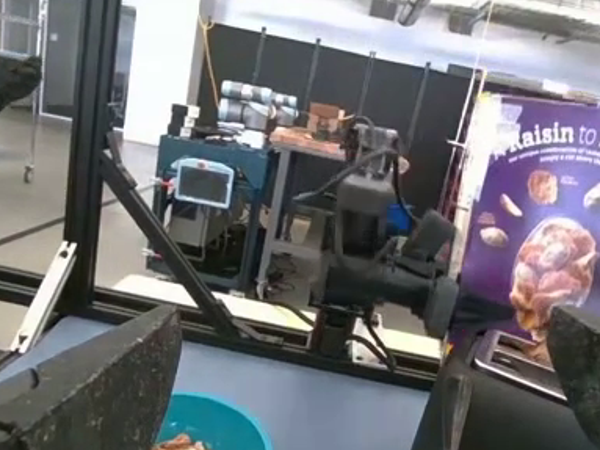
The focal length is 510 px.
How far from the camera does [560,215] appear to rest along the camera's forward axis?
494mm

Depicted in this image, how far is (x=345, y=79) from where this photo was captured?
434.0 cm

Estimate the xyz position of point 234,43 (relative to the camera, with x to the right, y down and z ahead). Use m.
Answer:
(-0.539, -1.500, 4.253)

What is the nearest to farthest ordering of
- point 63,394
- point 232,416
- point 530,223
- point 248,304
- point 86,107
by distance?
1. point 63,394
2. point 232,416
3. point 530,223
4. point 86,107
5. point 248,304

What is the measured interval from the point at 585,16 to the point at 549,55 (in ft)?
1.34

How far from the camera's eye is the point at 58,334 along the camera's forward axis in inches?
25.68

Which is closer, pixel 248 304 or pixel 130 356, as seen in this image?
pixel 130 356

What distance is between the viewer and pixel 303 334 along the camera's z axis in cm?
73.5

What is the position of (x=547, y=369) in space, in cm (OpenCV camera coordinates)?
(19.4, 11.3, 38.7)

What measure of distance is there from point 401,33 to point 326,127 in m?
2.08

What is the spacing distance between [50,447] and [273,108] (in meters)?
3.05

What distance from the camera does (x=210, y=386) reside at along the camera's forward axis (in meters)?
0.60

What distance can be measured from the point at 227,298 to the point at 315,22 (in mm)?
4339

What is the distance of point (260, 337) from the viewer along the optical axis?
0.70 meters

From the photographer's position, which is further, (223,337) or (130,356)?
(223,337)

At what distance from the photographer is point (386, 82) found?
435.5 centimetres

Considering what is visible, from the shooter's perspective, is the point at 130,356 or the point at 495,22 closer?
the point at 130,356

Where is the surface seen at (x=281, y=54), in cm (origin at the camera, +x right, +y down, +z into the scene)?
(-15.0, -140.5, 422.9)

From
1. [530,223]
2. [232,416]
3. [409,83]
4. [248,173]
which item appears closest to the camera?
[232,416]

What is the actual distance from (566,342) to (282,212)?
8.999 feet

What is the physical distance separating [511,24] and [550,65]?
509 mm

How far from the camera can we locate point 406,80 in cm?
432.5

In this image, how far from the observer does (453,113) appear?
13.897 ft
